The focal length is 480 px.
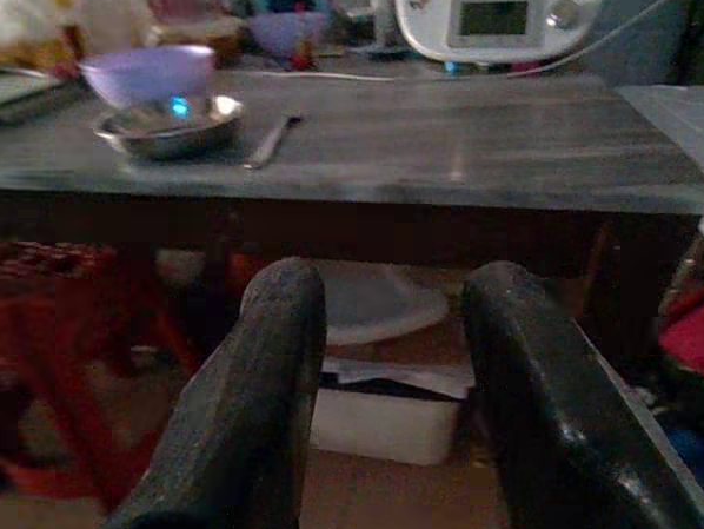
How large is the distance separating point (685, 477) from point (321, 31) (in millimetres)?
923

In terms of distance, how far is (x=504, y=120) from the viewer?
19.27 inches

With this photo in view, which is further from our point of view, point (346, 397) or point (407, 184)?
point (346, 397)

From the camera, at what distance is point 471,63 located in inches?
27.37

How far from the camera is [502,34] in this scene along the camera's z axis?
0.670 meters

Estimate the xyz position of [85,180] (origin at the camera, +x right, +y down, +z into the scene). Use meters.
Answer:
(-0.242, -0.076, 0.431)

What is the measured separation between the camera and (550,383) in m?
0.063

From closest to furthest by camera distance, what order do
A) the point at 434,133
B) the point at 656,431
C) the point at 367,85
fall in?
the point at 656,431 < the point at 434,133 < the point at 367,85

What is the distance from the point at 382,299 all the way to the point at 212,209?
0.519 metres

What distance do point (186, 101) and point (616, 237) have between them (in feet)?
1.446

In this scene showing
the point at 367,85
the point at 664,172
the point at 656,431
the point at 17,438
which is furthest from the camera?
the point at 17,438

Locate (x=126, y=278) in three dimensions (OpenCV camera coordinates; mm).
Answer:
(-389, 24, 823)

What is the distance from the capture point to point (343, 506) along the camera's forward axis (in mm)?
885

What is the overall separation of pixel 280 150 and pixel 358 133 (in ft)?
0.267

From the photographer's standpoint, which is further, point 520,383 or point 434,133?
point 434,133

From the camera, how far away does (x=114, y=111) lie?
1.581ft

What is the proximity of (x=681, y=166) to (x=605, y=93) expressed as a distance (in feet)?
0.755

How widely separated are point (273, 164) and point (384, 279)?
21.76 inches

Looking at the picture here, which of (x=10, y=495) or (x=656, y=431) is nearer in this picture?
(x=656, y=431)

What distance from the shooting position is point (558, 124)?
0.470 meters

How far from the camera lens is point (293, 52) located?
32.36 inches

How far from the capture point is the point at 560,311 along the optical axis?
0.077 metres

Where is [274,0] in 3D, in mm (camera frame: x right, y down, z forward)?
(-146, -499, 887)
